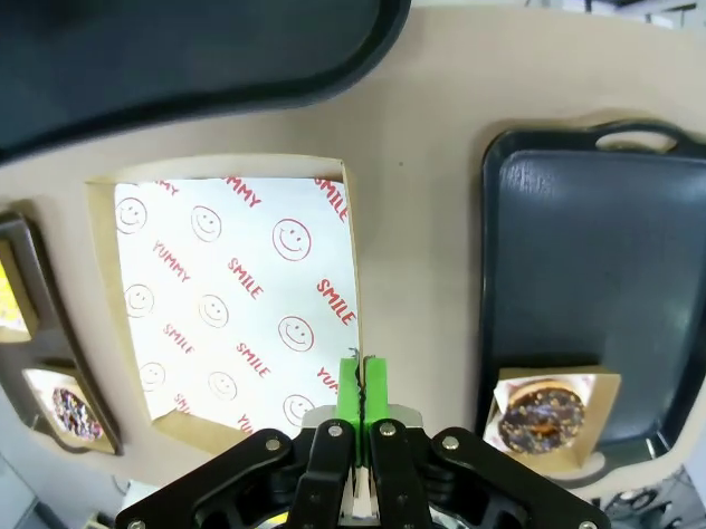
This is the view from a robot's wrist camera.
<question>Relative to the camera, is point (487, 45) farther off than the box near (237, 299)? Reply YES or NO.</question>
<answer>NO</answer>
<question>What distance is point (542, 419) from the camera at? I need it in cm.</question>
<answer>approx. 35.3 cm</answer>
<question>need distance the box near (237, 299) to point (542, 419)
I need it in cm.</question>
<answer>approx. 32.0 cm</answer>
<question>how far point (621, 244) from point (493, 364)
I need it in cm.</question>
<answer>approx. 16.8 cm</answer>
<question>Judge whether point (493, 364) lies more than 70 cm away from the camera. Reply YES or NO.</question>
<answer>NO</answer>
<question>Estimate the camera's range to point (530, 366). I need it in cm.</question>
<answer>approx. 36.8 cm</answer>
